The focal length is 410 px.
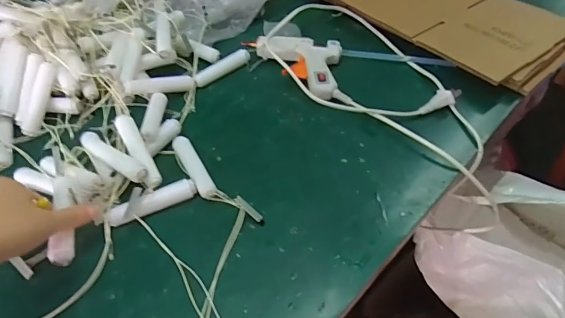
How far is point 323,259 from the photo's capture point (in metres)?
0.376

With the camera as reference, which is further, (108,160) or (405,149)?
(405,149)

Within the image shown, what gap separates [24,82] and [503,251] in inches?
25.74

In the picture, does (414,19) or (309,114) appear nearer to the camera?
(309,114)

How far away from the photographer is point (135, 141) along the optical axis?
0.439 metres

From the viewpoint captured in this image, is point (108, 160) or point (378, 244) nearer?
point (378, 244)

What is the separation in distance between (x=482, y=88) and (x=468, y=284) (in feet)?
0.966

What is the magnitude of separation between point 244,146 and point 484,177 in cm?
37.7

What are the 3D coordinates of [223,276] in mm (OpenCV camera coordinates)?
(-53, 106, 367)

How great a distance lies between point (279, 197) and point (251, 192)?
29 mm

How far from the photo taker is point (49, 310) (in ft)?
1.149

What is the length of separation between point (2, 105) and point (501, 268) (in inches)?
26.81

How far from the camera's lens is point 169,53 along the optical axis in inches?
21.10

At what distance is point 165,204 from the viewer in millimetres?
407

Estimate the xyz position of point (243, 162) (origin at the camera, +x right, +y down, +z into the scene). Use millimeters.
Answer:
(-44, 4, 462)

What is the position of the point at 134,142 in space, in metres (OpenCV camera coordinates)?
(-0.160, -0.018, 0.439)

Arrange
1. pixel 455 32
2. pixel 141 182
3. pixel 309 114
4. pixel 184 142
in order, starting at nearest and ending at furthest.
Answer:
pixel 141 182 → pixel 184 142 → pixel 309 114 → pixel 455 32

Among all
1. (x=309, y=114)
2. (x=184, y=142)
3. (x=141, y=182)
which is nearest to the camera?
(x=141, y=182)

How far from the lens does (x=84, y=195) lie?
16.08 inches

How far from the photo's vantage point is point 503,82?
52.6 cm

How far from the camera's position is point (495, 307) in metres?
0.627

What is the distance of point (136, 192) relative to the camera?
40.1 cm

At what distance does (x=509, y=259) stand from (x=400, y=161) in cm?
23.6
